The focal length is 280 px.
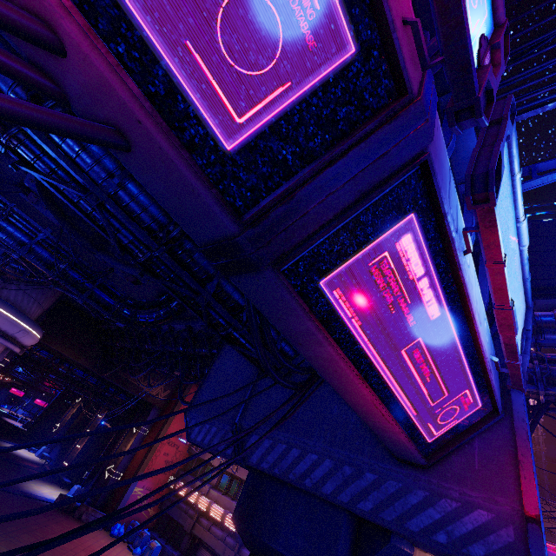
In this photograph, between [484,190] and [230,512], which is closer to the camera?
[484,190]

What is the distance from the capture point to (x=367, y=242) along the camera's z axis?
233 cm

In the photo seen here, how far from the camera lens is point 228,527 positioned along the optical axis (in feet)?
69.2

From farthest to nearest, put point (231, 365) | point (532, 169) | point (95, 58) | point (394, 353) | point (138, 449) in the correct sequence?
point (231, 365) → point (532, 169) → point (394, 353) → point (138, 449) → point (95, 58)

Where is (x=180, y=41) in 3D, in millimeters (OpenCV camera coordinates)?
(-506, -1225, 1438)

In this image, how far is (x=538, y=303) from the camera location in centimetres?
1342

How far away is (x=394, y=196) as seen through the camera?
2211mm

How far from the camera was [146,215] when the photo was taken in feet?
16.8

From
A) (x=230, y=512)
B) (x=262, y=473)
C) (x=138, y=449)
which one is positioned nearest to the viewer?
(x=138, y=449)

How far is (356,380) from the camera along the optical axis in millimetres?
3031

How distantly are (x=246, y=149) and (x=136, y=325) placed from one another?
13015mm

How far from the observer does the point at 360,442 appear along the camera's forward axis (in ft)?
17.6

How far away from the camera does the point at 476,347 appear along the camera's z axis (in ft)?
11.4

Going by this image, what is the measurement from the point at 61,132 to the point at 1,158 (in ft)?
44.9

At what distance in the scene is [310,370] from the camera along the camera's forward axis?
183 inches

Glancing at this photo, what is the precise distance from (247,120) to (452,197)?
212 cm

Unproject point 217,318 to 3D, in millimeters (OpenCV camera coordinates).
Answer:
(-1391, 930, 6402)

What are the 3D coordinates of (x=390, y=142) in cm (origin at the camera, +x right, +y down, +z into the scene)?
(77, -94, 191)

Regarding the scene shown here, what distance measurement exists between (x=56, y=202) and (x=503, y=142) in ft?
40.4

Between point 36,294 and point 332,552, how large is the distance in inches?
770

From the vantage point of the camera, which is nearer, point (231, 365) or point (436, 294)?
point (436, 294)

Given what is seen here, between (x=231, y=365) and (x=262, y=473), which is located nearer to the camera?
(x=262, y=473)

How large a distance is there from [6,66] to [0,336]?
64.0 feet
